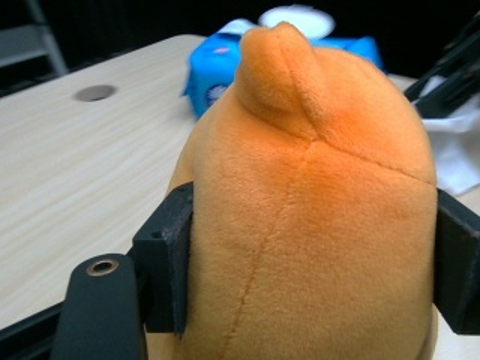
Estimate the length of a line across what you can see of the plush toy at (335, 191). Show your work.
Actual size ≈ 5.4 cm
Opposite edges: (195, 191), (435, 191)
Apparent size = 435 - 195 = 240 px
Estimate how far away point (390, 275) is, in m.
0.066
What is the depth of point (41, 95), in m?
0.406
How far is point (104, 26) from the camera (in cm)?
133.9
